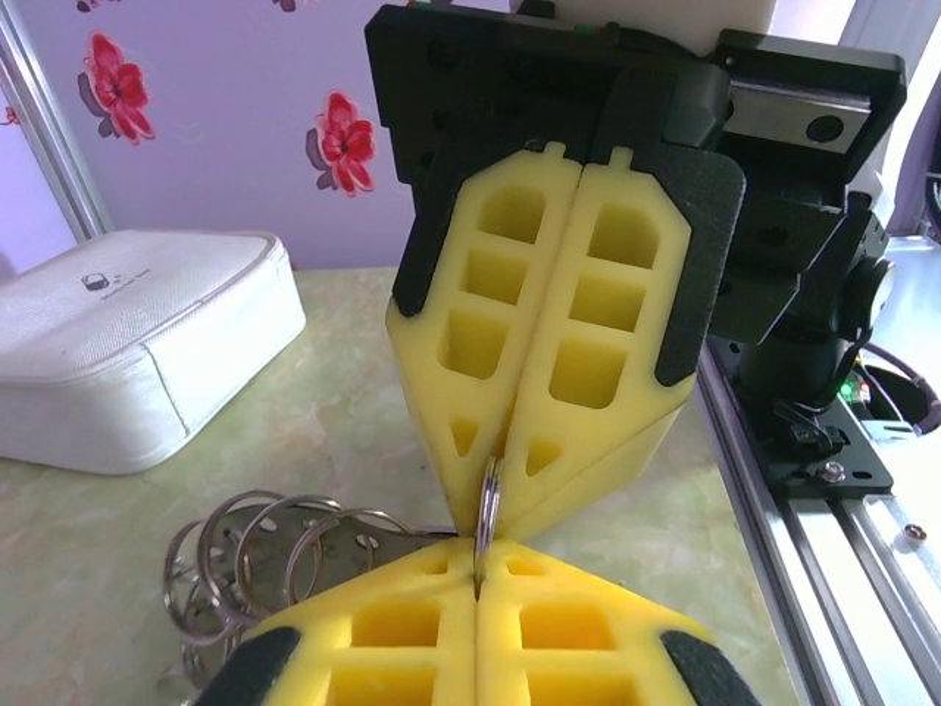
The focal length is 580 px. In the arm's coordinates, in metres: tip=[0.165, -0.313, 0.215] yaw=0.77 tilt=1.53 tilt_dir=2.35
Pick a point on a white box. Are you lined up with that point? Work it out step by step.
White box: at (133, 334)
Spot straight below the gripper: (477, 533)
Error right in the picture ≈ -0.263 m
Error up in the picture ≈ 0.287 m
Picture right, in the arm's axes = (cos(yaw), sin(yaw)) = (cos(0.77), sin(0.77)) = (0.718, 0.696)
Picture up, in the arm's axes = (-sin(yaw), cos(yaw)) = (-0.696, 0.718)
Move = error right * picture right + error up * picture up = -0.263 * (0.718, 0.696) + 0.287 * (-0.696, 0.718) = (-0.389, 0.023) m
Goal = tip + move = (0.165, -0.313) + (-0.389, 0.023) = (-0.224, -0.290) m
Length of the move = sqrt((-0.389)^2 + 0.023^2) = 0.390 m
Lined up (within 0.02 m)? 0.390 >= 0.02, so no
